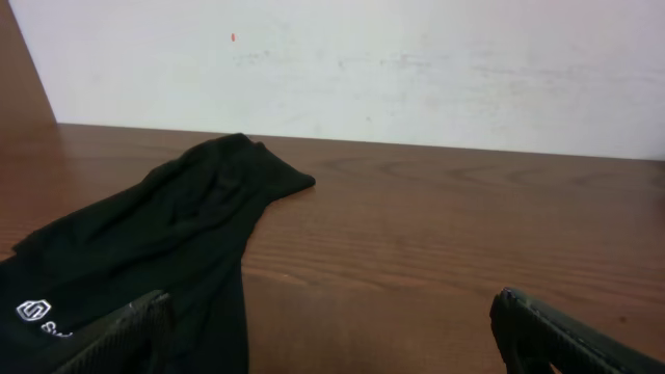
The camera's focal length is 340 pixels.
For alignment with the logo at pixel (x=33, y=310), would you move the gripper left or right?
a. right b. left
b
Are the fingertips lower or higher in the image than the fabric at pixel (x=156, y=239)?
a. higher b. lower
b
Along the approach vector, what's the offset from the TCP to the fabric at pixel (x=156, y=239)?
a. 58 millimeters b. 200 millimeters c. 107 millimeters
b
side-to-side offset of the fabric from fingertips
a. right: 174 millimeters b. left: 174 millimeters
b
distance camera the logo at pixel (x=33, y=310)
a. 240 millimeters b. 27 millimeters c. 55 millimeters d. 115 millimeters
a
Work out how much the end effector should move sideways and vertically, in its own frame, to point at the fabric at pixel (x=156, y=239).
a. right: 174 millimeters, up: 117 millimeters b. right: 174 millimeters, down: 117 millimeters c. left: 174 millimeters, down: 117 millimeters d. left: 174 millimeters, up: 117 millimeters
c
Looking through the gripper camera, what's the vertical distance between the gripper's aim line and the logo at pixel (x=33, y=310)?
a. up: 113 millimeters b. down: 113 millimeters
b
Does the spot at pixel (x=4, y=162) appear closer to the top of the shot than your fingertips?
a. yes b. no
a
